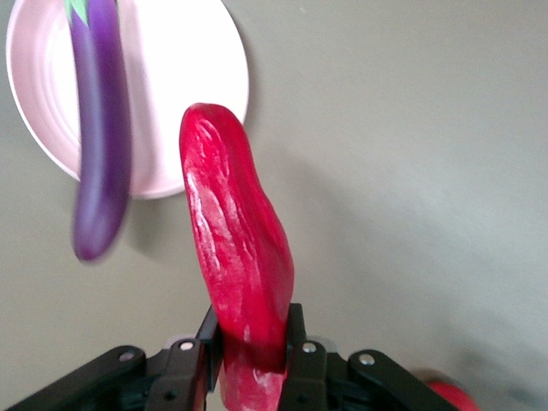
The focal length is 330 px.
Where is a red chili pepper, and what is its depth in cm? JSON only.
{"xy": [242, 247], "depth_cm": 11.8}
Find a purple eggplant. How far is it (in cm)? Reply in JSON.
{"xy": [104, 100], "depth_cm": 25.1}
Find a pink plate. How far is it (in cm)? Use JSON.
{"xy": [183, 49], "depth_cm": 28.2}
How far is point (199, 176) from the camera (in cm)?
11.6
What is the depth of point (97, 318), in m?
0.36
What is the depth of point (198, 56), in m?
0.28
